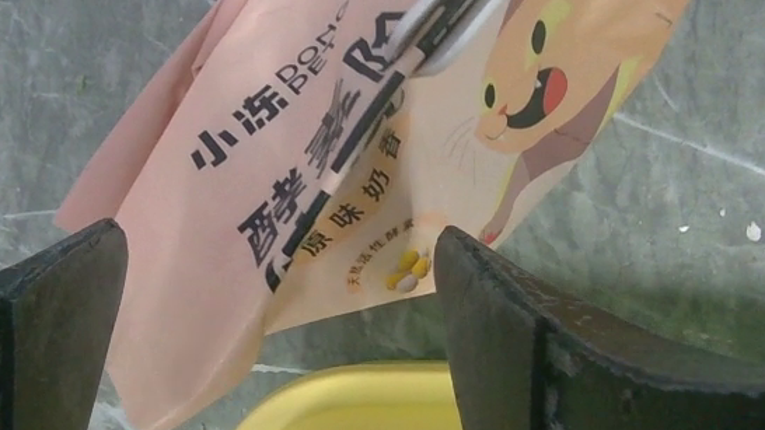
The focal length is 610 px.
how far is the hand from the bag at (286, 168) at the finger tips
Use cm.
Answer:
2.8 centimeters
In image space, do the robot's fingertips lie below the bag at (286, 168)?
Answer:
yes
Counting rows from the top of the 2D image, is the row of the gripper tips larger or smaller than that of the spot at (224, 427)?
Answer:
smaller
